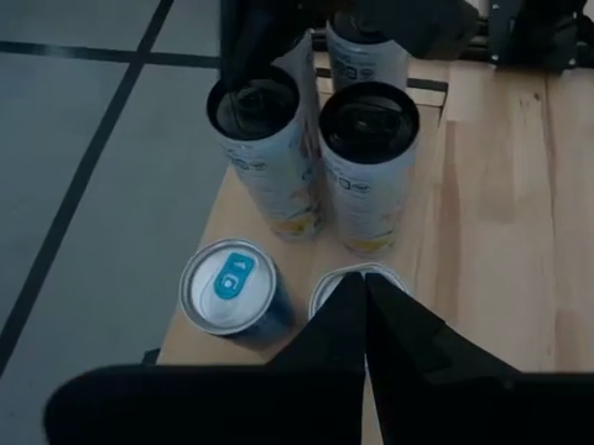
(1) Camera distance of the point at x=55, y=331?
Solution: Approximately 144.2 cm.
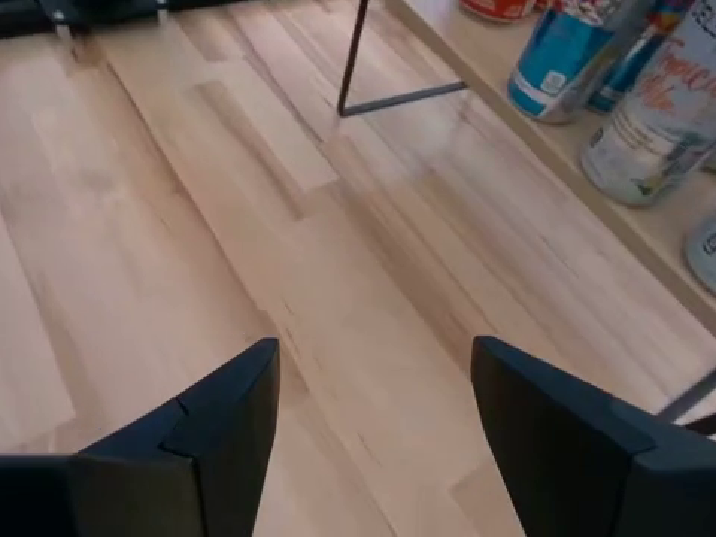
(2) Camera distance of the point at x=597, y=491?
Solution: Approximately 6.6 cm.
